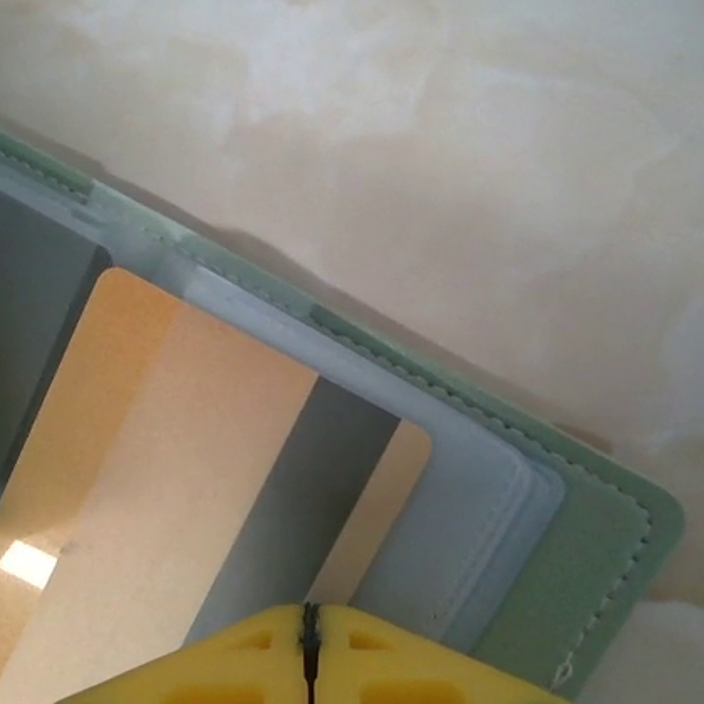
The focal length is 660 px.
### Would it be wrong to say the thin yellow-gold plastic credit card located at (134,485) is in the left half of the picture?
no

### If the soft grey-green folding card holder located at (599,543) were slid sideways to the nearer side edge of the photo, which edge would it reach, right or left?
right

